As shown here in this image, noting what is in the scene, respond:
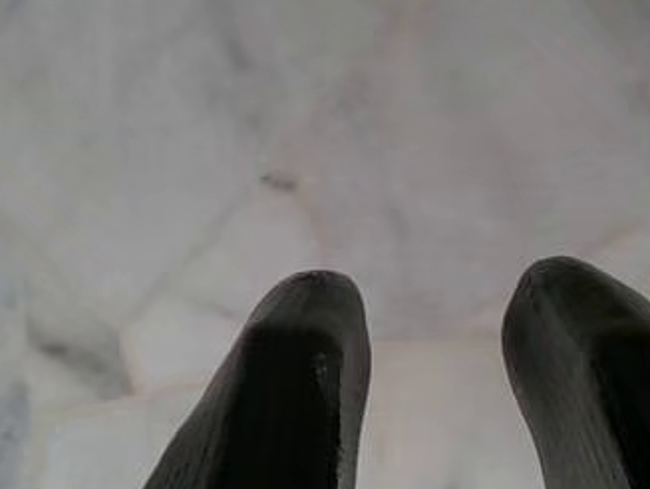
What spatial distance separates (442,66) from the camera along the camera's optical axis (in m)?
0.706

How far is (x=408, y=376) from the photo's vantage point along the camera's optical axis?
0.673 metres

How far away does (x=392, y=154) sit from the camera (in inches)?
27.69

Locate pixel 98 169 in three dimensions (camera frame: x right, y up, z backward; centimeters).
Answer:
(-21.6, 7.1, -78.9)

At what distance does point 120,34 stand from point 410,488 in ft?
1.671

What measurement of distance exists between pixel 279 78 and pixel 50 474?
41.4 cm

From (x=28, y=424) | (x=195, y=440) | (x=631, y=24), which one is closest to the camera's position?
(x=195, y=440)

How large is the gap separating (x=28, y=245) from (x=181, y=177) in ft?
0.548

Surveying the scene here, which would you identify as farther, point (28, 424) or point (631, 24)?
point (28, 424)

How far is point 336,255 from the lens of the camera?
0.702 metres

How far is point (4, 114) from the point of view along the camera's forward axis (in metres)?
0.826

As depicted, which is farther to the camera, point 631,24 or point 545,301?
point 631,24

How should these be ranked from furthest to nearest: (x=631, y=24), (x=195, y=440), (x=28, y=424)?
(x=28, y=424) → (x=631, y=24) → (x=195, y=440)

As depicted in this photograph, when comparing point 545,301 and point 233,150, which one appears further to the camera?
point 233,150

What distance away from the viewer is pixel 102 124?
79.7 centimetres

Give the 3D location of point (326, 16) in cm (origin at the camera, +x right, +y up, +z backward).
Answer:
(0.3, 21.1, -75.0)

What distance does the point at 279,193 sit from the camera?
2.384 feet

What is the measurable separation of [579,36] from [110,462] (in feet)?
1.814

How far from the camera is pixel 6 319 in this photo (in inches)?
30.88

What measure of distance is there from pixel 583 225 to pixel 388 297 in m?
0.173

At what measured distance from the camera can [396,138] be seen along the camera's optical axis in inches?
27.74

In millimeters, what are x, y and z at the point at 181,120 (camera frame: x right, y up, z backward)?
(-134, 117, -773)

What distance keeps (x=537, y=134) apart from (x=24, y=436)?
534 millimetres
